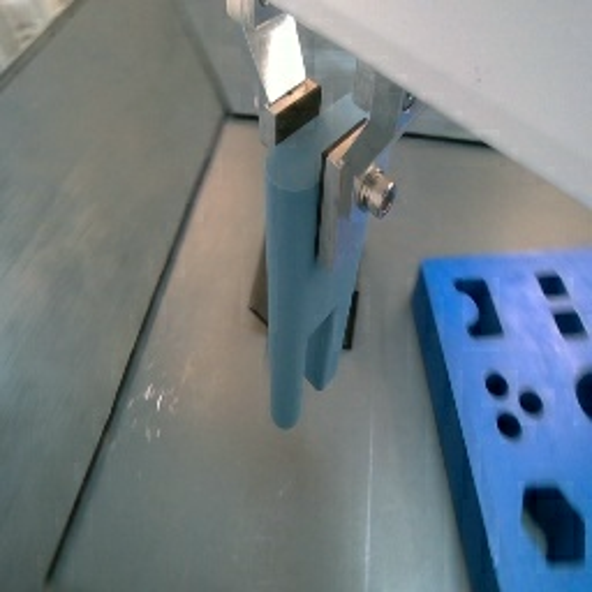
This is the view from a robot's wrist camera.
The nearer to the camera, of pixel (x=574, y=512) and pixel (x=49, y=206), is pixel (x=574, y=512).
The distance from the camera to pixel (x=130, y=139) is 17 inches.
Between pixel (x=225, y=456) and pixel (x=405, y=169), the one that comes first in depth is pixel (x=225, y=456).
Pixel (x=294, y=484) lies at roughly 13 inches from the camera.
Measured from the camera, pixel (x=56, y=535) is 12 inches away.
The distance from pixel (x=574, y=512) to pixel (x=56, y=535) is 16 inches.
